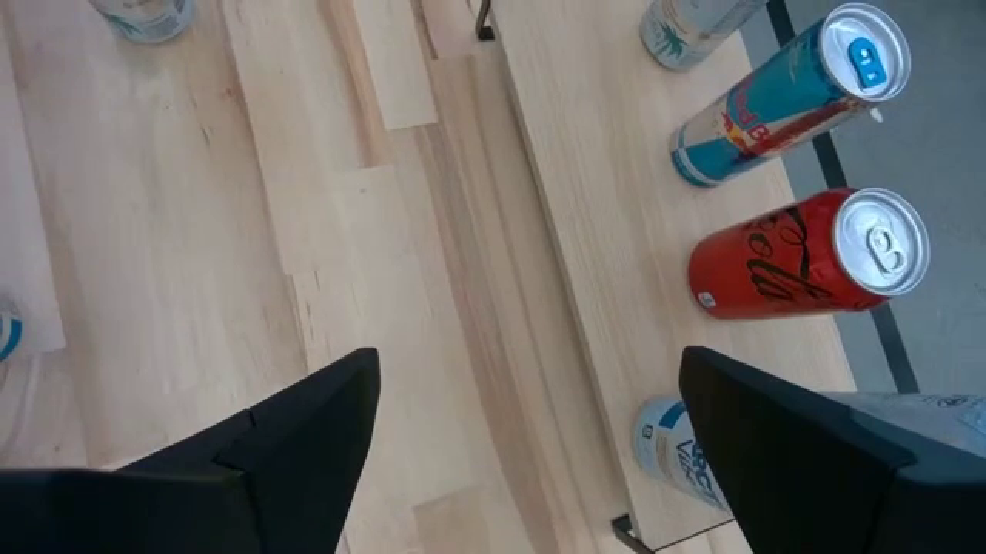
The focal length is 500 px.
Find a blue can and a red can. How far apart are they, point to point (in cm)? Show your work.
Blue can: at (837, 71), depth ≈ 24.1 cm
Red can: at (829, 254), depth ≈ 24.1 cm
Gap across the image ≈ 8.9 cm
Depth gap = 24.1 - 24.1 = 0.0 cm
Total distance = √(gap across the image² + depth gap²) = √(8.9² + 0.0²) = 8.9 cm
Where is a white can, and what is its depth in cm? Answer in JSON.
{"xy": [686, 25], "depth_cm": 33.5}
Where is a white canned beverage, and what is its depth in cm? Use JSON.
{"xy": [666, 445], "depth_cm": 29.2}
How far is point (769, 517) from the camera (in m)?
0.080
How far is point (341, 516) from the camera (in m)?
0.086
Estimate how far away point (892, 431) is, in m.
0.067
